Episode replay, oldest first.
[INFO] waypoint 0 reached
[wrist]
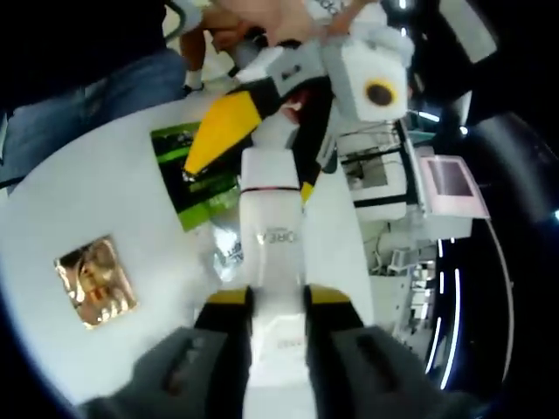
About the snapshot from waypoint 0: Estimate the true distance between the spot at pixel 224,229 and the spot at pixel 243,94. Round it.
approx. 12 cm
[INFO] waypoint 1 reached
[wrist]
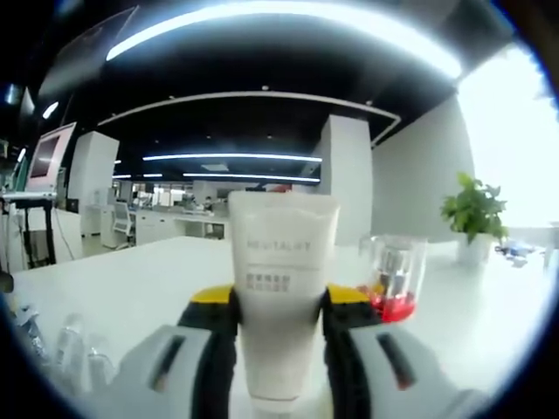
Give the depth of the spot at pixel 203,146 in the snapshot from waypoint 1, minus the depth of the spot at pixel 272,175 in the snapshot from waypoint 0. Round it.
390 cm
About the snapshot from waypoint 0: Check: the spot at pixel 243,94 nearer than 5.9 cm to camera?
no
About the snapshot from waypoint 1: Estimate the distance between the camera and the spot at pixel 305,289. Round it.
approx. 9 cm
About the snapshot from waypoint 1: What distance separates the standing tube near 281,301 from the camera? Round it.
approx. 9 cm
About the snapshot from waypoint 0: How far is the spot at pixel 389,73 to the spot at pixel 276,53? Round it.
approx. 8 cm
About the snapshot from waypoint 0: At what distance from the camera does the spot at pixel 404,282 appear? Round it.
approx. 200 cm
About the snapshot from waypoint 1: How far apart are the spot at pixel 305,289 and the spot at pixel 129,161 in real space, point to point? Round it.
approx. 628 cm
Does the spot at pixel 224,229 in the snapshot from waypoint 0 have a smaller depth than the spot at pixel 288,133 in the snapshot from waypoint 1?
yes
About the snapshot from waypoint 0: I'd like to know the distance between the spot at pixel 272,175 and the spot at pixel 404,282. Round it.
approx. 284 cm
